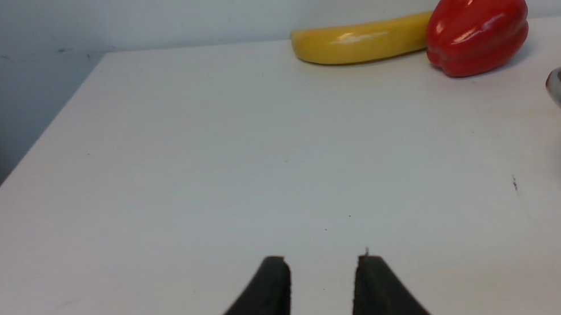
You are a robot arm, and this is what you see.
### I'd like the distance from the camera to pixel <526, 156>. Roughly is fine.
About 37 centimetres.

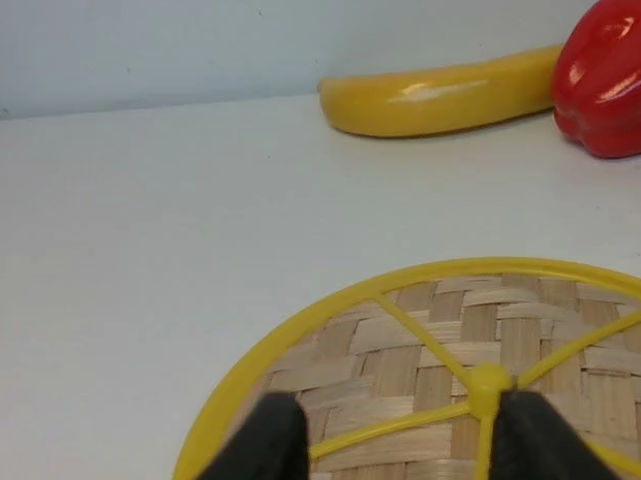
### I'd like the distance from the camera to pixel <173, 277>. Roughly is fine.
About 44 centimetres.

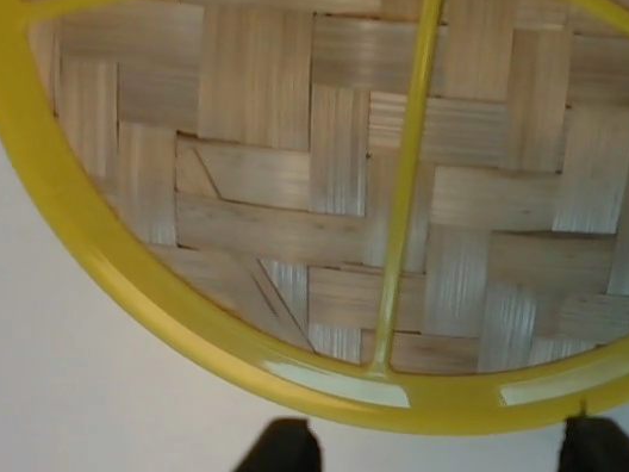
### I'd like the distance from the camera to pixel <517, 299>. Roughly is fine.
About 24 centimetres.

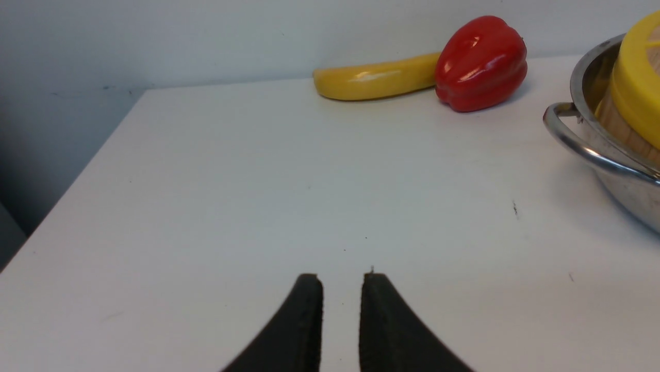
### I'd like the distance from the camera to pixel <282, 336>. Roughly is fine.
About 8 centimetres.

